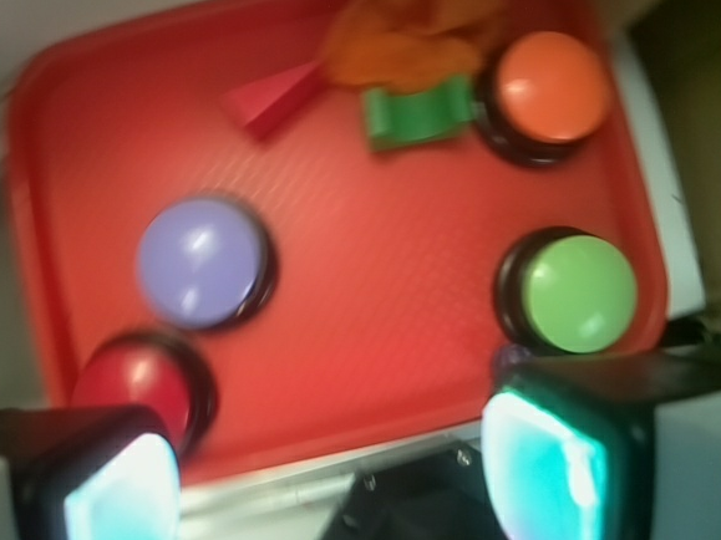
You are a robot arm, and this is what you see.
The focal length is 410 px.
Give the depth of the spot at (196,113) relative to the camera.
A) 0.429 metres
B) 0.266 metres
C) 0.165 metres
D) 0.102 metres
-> B)
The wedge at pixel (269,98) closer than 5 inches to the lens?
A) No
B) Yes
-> A)
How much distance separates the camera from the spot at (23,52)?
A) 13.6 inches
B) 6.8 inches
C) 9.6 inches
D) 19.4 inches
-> C)
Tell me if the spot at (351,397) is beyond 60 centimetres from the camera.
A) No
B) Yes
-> A)
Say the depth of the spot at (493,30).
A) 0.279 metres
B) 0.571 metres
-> A)
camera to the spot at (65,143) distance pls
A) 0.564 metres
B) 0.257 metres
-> B)
